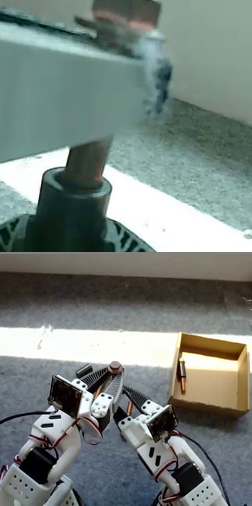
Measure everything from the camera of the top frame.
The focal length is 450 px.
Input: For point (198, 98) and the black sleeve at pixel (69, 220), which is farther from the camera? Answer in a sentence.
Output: Between point (198, 98) and the black sleeve at pixel (69, 220), the greater distance from the camera belongs to point (198, 98).
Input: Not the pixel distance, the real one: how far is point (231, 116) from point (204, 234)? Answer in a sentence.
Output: A straight line from point (231, 116) to point (204, 234) would be 8.2 inches long.
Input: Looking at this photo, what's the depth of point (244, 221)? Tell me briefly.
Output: Point (244, 221) is at a depth of 13.9 inches.
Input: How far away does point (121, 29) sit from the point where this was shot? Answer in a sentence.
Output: The estimated depth of point (121, 29) from the camera is 3.7 inches.
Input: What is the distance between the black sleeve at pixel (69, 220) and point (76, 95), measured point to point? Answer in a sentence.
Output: Measured point to point, the black sleeve at pixel (69, 220) and point (76, 95) are 1.8 inches apart.
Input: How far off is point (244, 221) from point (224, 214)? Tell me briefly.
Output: Point (224, 214) and point (244, 221) are 0.6 inches apart.
